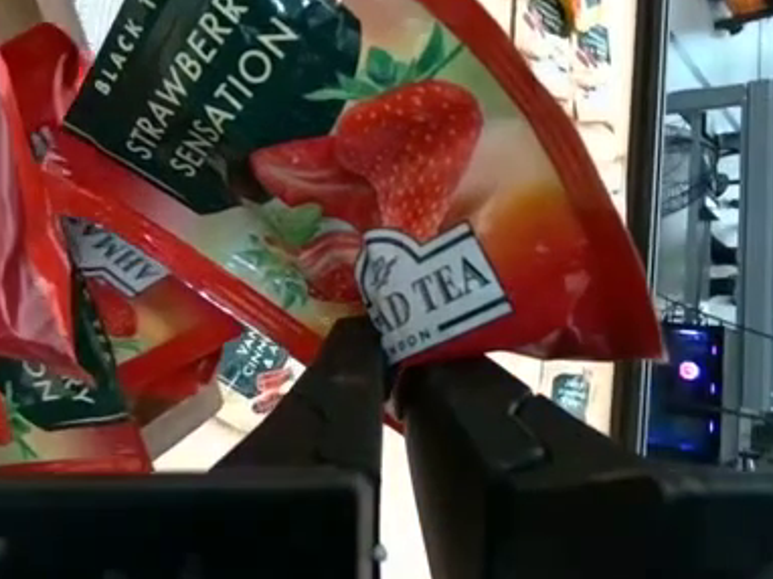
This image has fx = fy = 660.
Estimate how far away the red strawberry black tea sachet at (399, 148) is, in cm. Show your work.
Real size ≈ 5.7 cm
Opposite edges: (277, 340), (485, 14)
Apparent size = √((485 − 277)² + (340 − 14)²) = 387 px
Depth = focal length × real size / apparent size = 660 × 5.7 / 387 = 9.7 cm
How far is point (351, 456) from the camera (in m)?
0.061
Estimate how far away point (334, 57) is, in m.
0.087
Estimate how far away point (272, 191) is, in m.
0.096
